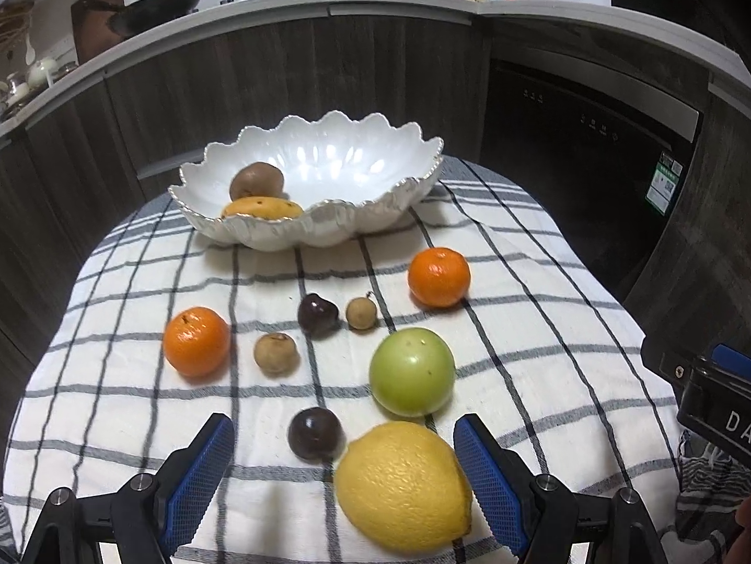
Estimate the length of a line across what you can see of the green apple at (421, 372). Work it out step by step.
Actual size ≈ 4.6 cm
Edge pixels: (368, 377), (455, 370)
Size in pixels = √((455 − 368)² + (377 − 370)²) = 87 px
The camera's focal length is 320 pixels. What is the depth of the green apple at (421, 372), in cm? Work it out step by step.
Distance = focal length × actual size / size in pixels = 320 × 4.6 / 87 = 16.9 cm
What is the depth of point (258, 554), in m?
0.13
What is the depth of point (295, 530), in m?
0.14
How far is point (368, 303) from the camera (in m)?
0.22
